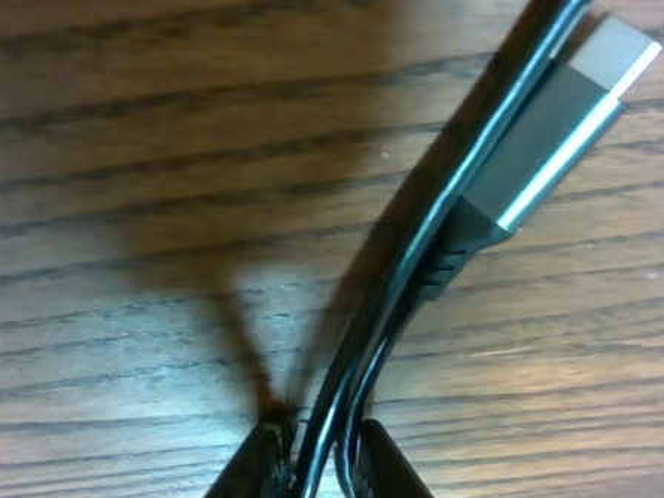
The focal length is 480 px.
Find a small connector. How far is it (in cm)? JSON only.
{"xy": [572, 109], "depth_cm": 6.3}
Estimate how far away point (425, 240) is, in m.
0.073
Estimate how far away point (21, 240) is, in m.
0.068
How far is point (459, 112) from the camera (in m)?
0.066
